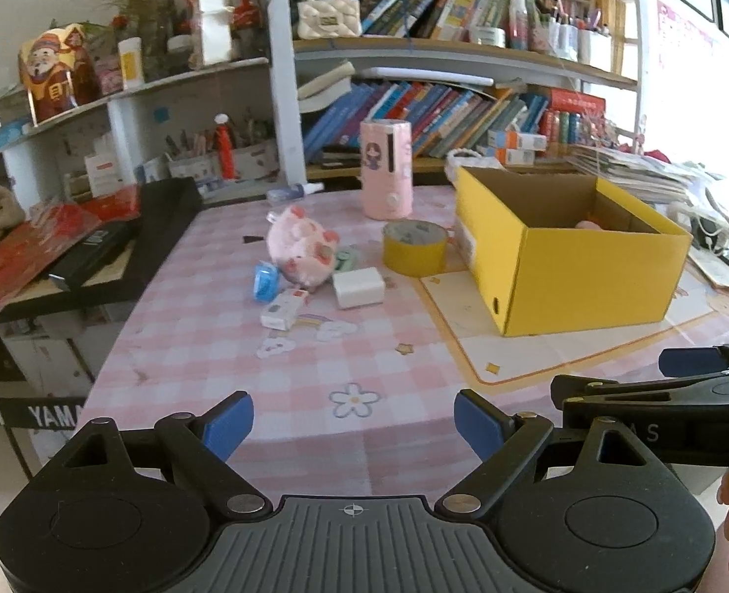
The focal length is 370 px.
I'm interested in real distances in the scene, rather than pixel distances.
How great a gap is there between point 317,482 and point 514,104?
918 mm

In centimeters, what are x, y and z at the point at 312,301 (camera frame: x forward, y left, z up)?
(41.6, 5.9, -0.6)

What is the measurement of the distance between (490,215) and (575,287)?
0.383 feet

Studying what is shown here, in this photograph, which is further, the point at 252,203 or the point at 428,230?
the point at 252,203

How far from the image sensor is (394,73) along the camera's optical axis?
68.7cm

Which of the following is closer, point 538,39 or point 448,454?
point 448,454

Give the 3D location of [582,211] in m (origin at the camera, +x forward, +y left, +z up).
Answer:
(0.489, -0.336, 0.133)

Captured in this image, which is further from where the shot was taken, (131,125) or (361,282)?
(131,125)

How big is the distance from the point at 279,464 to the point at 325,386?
7.8cm

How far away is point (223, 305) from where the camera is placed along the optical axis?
1.364 ft

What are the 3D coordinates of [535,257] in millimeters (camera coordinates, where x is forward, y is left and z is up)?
(300, -151, 35)

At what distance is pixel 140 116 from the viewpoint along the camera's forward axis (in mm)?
765

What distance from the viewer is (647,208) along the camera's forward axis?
363 mm

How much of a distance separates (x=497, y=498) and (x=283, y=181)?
2.859ft

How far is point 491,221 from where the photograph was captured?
365 mm

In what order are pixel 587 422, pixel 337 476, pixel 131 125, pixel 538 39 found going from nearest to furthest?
pixel 587 422, pixel 337 476, pixel 538 39, pixel 131 125

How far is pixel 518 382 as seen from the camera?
0.300 m

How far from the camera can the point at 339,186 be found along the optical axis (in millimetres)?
805

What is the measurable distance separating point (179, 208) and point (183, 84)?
48.3 cm

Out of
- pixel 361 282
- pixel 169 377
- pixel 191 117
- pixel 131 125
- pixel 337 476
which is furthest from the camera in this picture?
pixel 191 117

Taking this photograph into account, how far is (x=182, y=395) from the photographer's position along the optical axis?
297 millimetres

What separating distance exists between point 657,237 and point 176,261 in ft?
2.108

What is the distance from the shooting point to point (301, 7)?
55.3 centimetres
